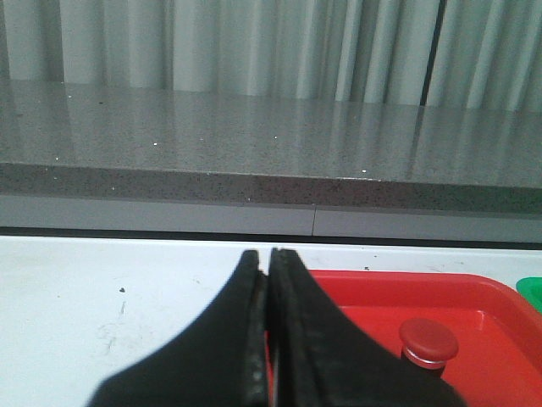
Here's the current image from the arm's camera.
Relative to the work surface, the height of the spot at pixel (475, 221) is 4.3 cm.
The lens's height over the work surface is 26.2 cm.
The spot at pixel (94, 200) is 5.0 cm above the work surface.
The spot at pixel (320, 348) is 21.3 cm above the work surface.
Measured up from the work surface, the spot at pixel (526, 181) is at 9.5 cm.
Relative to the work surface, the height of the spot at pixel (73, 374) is 0.0 cm.
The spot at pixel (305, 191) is 7.5 cm above the work surface.
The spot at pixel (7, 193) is 5.5 cm above the work surface.
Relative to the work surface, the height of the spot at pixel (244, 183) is 8.4 cm.
